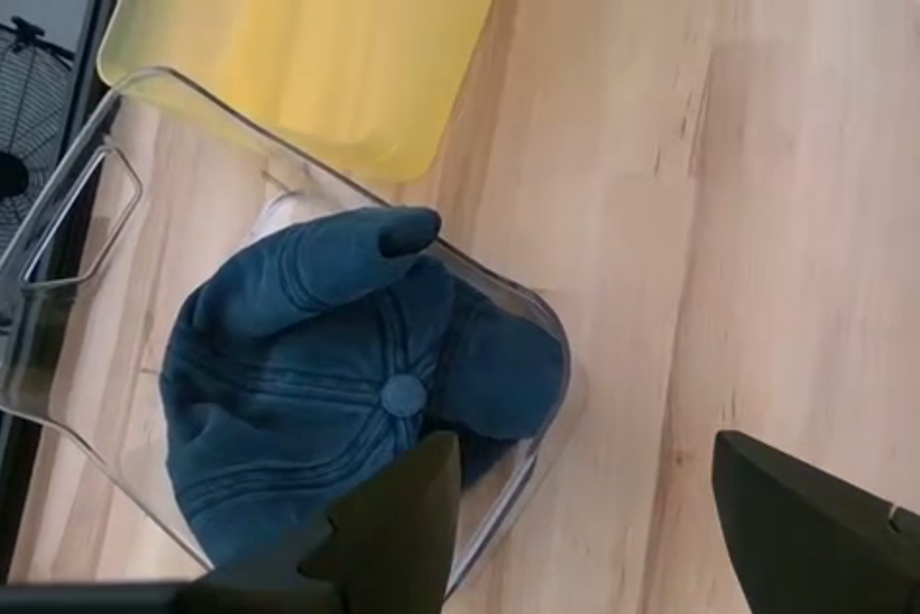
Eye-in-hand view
Estimate how much forward motion is left before the fingertips draw level with the blue hat at (337,341).
Approximately 14.7 cm
Say whether the arm needs to shift left or right to align with the blue hat at (337,341).
Left
